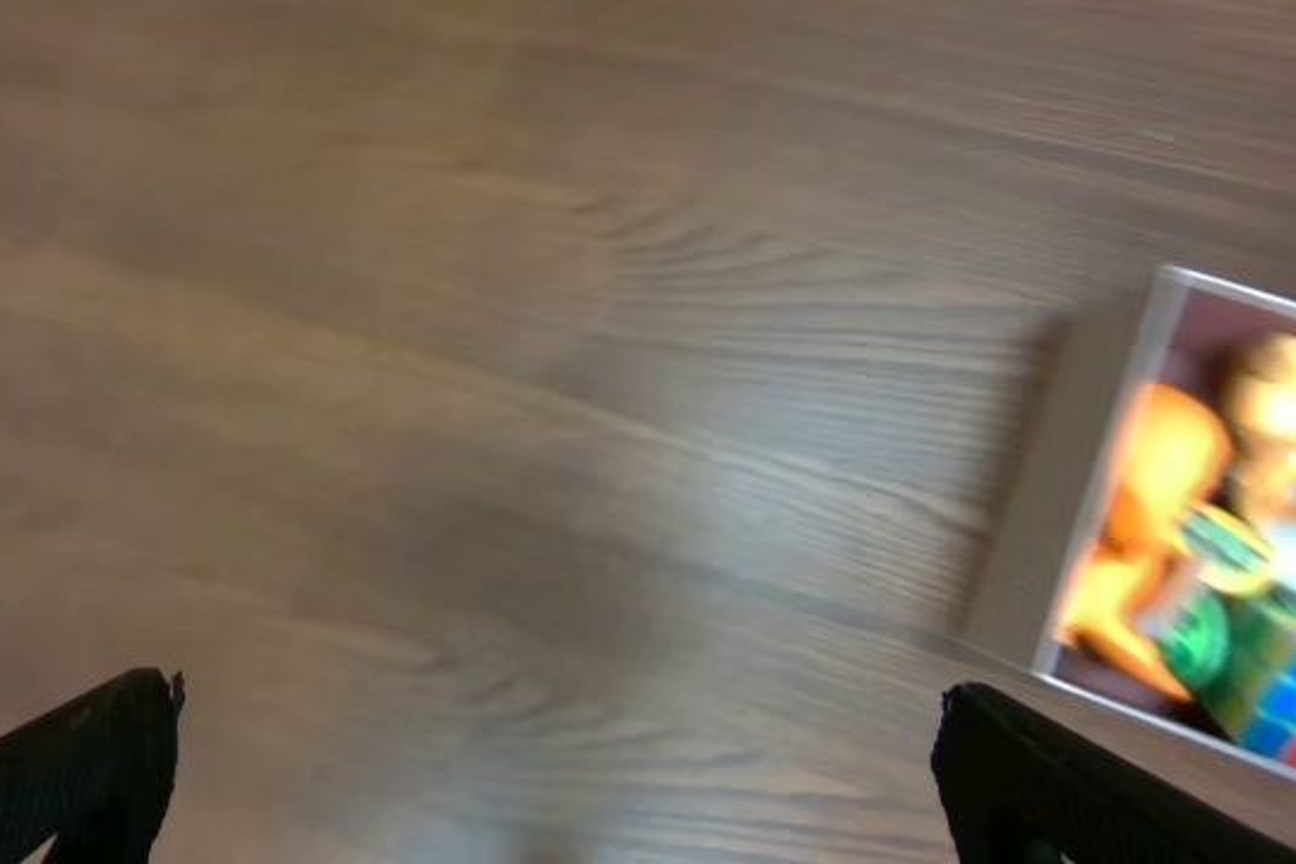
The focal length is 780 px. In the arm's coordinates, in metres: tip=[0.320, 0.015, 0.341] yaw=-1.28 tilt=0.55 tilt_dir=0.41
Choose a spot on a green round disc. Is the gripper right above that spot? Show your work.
Green round disc: pixel (1196, 639)
Where the gripper would land: (604, 551)
Offset right in the image ~ 0.279 m
Offset up in the image ~ -0.035 m
Image right, in the arm's axes = (cos(yaw), sin(yaw)) = (cos(-1.28), sin(-1.28)) = (0.287, -0.958)
Image up, in the arm's axes = (-sin(yaw), cos(yaw)) = (0.958, 0.287)
Move = offset right * image right + offset up * image up = 0.279 * (0.287, -0.958) + (-0.035) * (0.958, 0.287) = (0.047, -0.277) m
Goal = tip + move = (0.320, 0.015) + (0.047, -0.277) = (0.367, -0.262) m
Distance to move = sqrt(0.047**2 + (-0.277)**2) = 0.281 m
Lined up (within 0.02 m)? 0.281 >= 0.02, so no
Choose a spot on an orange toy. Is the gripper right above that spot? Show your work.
Orange toy: pixel (1174, 445)
Where the gripper would land: (604, 551)
Offset right in the image ~ 0.268 m
Offset up in the image ~ 0.054 m
Image right, in the arm's axes = (cos(yaw), sin(yaw)) = (cos(-1.28), sin(-1.28)) = (0.287, -0.958)
Image up, in the arm's axes = (-sin(yaw), cos(yaw)) = (0.958, 0.287)
Move = offset right * image right + offset up * image up = 0.268 * (0.287, -0.958) + 0.054 * (0.958, 0.287) = (0.129, -0.241) m
Goal = tip + move = (0.320, 0.015) + (0.129, -0.241) = (0.449, -0.226) m
Distance to move = sqrt(0.129**2 + (-0.241)**2) = 0.273 m
Lined up (within 0.02 m)? 0.273 >= 0.02, so no
